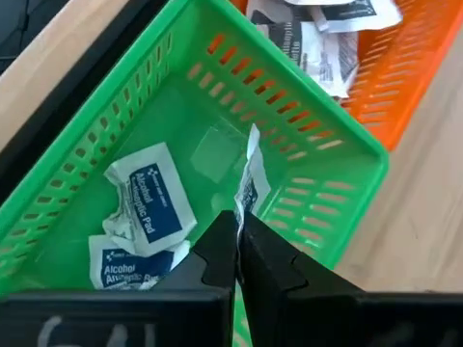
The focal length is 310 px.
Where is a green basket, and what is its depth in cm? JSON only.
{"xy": [203, 80], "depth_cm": 15.7}
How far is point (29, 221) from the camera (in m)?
0.107
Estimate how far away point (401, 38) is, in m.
0.179
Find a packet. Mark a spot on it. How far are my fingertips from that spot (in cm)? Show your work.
Where the fingertips would meet: pixel (241, 230), depth ≈ 11.0 cm
Packet: pixel (150, 223), depth ≈ 15.1 cm
Forward = object depth − fingertip depth = 15.1 − 11.0 = 4.1 cm
Right of the fingertips ≈ -4.0 cm
Down from the fingertips ≈ 0.4 cm
Distance = √(forward² + right² + down²) = √(4.1² + (-4.0)² + 0.4²) = 5.7 cm
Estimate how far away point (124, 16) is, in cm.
15.5
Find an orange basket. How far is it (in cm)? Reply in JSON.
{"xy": [401, 51], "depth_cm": 17.1}
